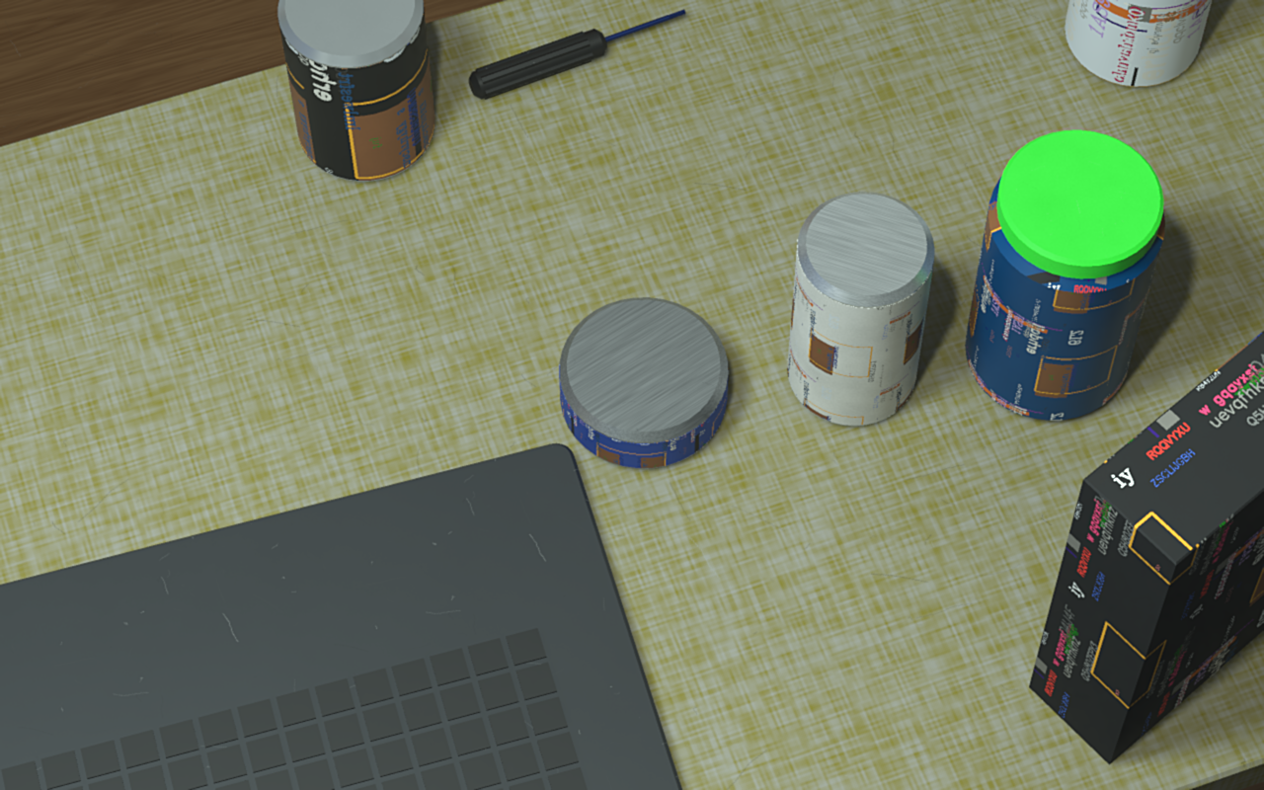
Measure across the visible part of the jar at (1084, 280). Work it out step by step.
Real size ~ 8.3 cm
Edges: (980, 254), (1148, 296)
Apparent size = sqrt((1148 - 980)**2 + (296 - 254)**2) = 173 px
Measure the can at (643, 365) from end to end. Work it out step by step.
Real size ~ 8.8 cm
Edges: (643, 297), (643, 468)
Apparent size = 468 - 297 = 171 px
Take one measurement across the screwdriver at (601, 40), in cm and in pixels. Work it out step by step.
Real size ~ 12.7 cm
Edges: (470, 87), (684, 11)
Apparent size = sqrt((684 - 470)**2 + (87 - 11)**2) = 227 px
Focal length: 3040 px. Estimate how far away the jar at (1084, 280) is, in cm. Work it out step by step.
Depth = focal length * real size / apparent size = 3040 * 8.3 / 173 = 145.8 cm
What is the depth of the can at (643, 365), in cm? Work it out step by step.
Depth = focal length * real size / apparent size = 3040 * 8.8 / 171 = 156.4 cm
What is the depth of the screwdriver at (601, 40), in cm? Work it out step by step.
Depth = focal length * real size / apparent size = 3040 * 12.7 / 227 = 170.1 cm
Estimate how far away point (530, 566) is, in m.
1.493
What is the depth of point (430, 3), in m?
2.666
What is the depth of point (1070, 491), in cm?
152.7
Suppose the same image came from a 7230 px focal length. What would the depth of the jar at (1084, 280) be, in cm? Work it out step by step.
Depth = focal length * real size / apparent size = 7230 * 8.3 / 173 = 346.9 cm
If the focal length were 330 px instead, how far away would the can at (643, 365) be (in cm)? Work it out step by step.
Depth = focal length * real size / apparent size = 330 * 8.8 / 171 = 17.0 cm
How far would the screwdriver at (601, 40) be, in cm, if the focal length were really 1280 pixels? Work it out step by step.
Depth = focal length * real size / apparent size = 1280 * 12.7 / 227 = 71.6 cm
